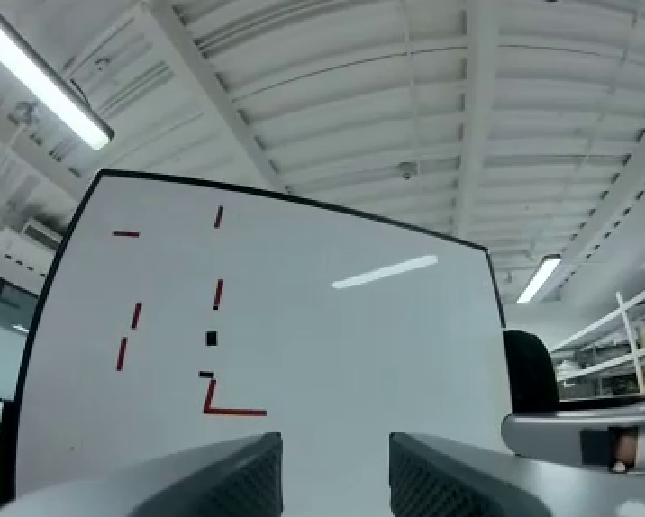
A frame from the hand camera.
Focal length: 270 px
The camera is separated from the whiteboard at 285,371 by 0.50 m.
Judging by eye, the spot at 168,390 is 0.43 m from the camera.
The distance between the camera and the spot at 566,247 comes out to 2.90 m.
